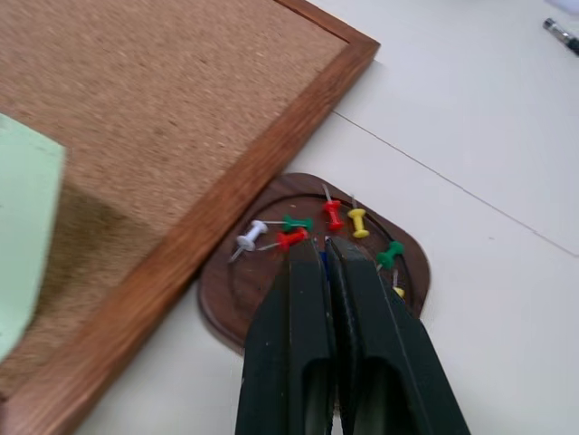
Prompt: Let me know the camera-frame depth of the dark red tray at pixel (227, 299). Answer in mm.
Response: The depth is 134 millimeters.

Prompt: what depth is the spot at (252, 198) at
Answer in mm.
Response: Maybe 159 millimeters.

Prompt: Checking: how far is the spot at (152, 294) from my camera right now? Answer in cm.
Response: I'd estimate 12.6 centimeters.

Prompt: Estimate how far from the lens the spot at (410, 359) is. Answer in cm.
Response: It's 6.0 centimeters away.

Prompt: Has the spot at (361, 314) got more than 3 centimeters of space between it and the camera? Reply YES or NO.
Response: YES

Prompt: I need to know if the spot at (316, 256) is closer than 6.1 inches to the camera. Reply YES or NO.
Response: YES

